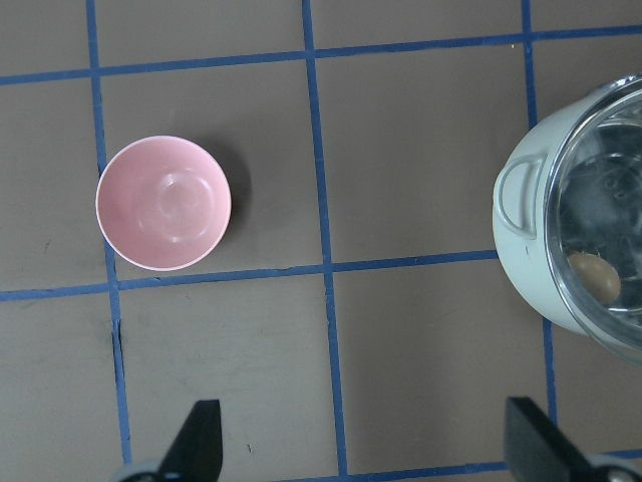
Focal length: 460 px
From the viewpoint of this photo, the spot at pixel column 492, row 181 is 51.9 centimeters away.
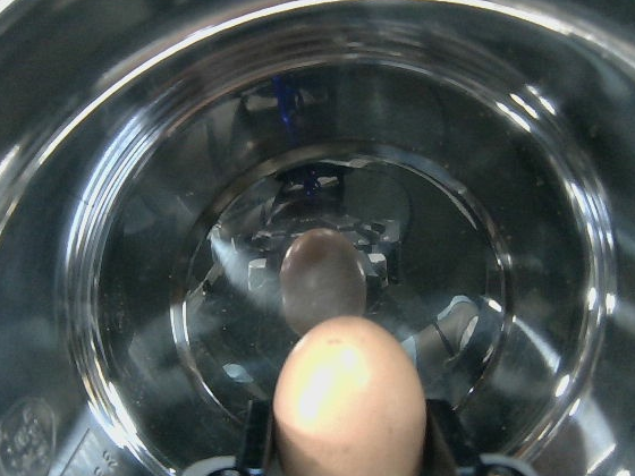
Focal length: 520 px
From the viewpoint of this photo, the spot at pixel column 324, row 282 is 20.6 centimeters away.
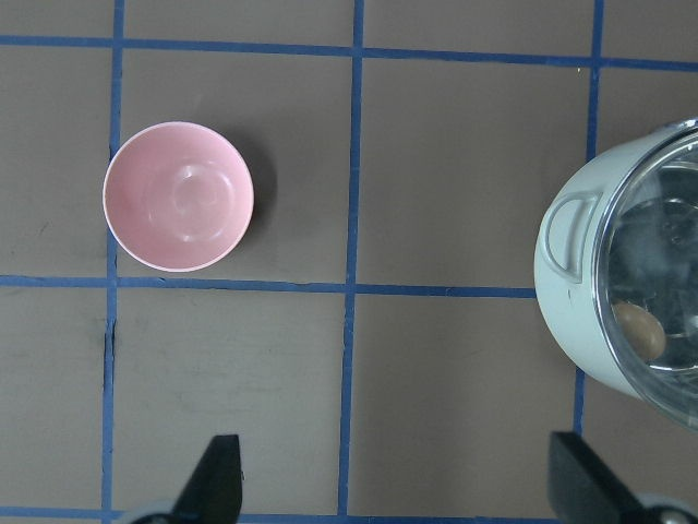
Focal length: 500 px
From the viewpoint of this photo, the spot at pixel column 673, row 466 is 52.4 centimeters away.
